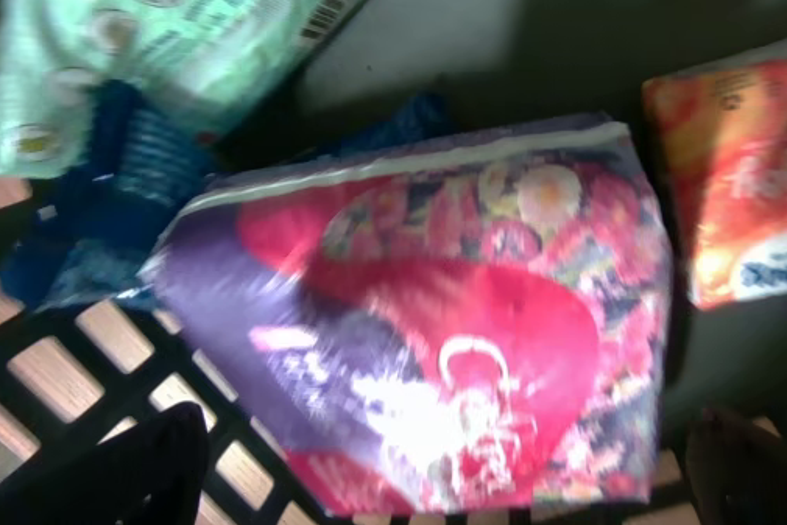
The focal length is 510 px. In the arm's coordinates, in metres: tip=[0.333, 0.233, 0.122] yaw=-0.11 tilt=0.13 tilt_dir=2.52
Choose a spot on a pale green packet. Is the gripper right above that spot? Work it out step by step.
Pale green packet: pixel (203, 35)
Spot straight below the gripper: (454, 352)
Offset right in the picture ≈ -0.069 m
Offset up in the picture ≈ 0.069 m
Picture right, in the arm's axes = (cos(yaw), sin(yaw)) = (cos(-0.11), sin(-0.11)) = (0.994, -0.110)
Picture up, in the arm's axes = (-sin(yaw), cos(yaw)) = (0.110, 0.994)
Move = offset right × picture right + offset up × picture up = -0.069 × (0.994, -0.110) + 0.069 × (0.110, 0.994) = (-0.061, 0.076) m
Target = tip + move = (0.333, 0.233) + (-0.061, 0.076) = (0.272, 0.309) m
Length of the move = √((-0.061)² + 0.076²) = 0.097 m
Lined up (within 0.02 m)? 0.097 ≥ 0.02, so no
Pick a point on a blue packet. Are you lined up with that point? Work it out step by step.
Blue packet: pixel (141, 172)
Spot straight below the gripper: (454, 352)
Offset right in the picture ≈ -0.089 m
Offset up in the picture ≈ 0.034 m
Picture right, in the arm's axes = (cos(yaw), sin(yaw)) = (cos(-0.11), sin(-0.11)) = (0.994, -0.110)
Picture up, in the arm's axes = (-sin(yaw), cos(yaw)) = (0.110, 0.994)
Move = offset right × picture right + offset up × picture up = -0.089 × (0.994, -0.110) + 0.034 × (0.110, 0.994) = (-0.085, 0.044) m
Target = tip + move = (0.333, 0.233) + (-0.085, 0.044) = (0.248, 0.277) m
Length of the move = √((-0.085)² + 0.044²) = 0.096 m
Lined up (within 0.02 m)? 0.096 ≥ 0.02, so no
